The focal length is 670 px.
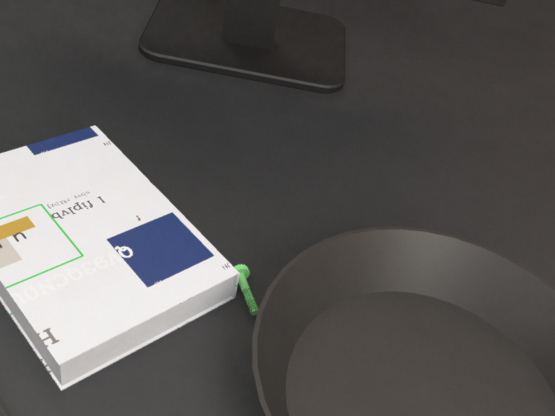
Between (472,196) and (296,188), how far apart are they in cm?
16.5

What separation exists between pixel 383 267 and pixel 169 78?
0.311 meters

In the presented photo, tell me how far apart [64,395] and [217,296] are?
11.6 cm

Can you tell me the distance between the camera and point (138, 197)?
491mm

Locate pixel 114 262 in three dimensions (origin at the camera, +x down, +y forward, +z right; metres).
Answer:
(0.036, 0.441, -0.107)

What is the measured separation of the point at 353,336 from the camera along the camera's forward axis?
17.95 inches

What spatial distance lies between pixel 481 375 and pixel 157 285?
0.226 m

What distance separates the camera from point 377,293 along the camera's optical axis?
489 millimetres

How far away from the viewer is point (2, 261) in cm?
42.7

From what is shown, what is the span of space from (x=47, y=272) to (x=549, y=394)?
1.120 ft

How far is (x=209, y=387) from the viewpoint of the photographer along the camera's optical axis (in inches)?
16.26

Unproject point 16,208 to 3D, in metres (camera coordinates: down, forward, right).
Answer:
(0.000, 0.463, -0.180)

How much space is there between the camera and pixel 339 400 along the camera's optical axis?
0.416m

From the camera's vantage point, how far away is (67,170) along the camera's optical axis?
1.641 ft

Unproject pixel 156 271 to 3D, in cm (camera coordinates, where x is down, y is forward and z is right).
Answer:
(4.2, 44.1, -8.0)

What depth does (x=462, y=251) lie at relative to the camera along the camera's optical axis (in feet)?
1.598

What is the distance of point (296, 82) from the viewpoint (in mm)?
685

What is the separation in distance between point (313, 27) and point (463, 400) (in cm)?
49.2
